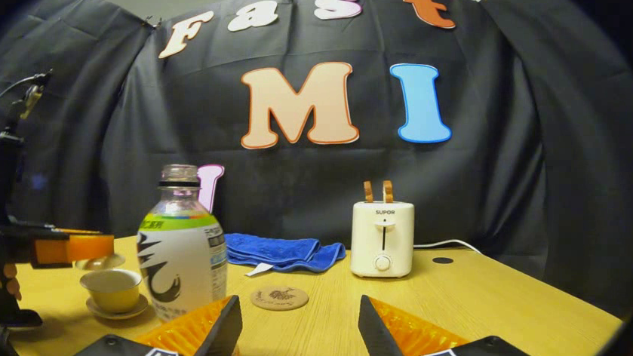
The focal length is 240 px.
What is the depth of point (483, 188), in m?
0.618
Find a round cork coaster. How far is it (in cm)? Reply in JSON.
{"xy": [278, 298], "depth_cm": 37.9}
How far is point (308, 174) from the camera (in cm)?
75.1
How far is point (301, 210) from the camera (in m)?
0.763
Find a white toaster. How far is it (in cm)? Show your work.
Pixel: (382, 239)
Endpoints: (351, 235), (413, 237)
Size in the image = sqrt((413 - 351)^2 + (237 - 235)^2) = 62 px
Physical size: about 12.4 cm
Depth = focal length * physical size / size in the image = 240 * 12.4 / 62 = 48.0 cm
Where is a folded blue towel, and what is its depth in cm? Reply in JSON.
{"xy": [284, 251], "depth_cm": 63.0}
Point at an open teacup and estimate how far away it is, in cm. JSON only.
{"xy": [110, 287], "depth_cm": 19.9}
